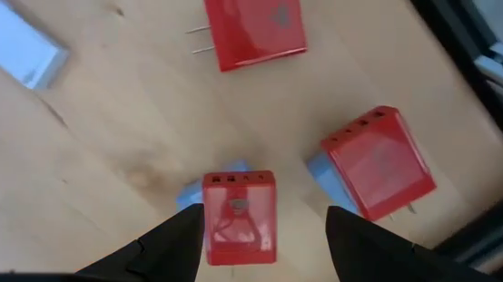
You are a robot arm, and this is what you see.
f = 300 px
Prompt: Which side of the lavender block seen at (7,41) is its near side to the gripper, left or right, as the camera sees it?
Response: right

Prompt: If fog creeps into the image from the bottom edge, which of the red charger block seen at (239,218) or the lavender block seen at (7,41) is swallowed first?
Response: the red charger block

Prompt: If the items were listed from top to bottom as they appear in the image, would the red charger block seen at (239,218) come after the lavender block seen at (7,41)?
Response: yes

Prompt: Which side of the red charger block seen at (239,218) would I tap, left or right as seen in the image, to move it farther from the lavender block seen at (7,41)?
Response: left

